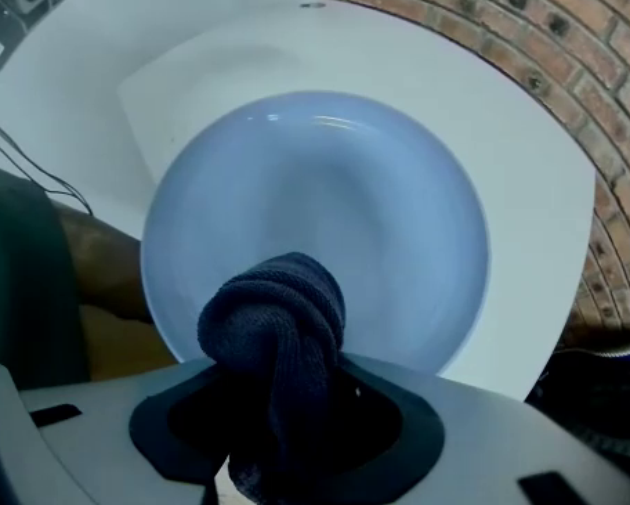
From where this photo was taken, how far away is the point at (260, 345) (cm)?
roughly 7.4 cm

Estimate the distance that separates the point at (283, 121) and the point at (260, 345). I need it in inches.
roughly 7.2 in

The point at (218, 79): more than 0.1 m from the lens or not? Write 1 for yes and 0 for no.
1

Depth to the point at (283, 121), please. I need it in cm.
roughly 17.1 cm

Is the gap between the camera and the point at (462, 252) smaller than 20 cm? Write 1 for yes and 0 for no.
1

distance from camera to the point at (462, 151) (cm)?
roughly 18.7 cm

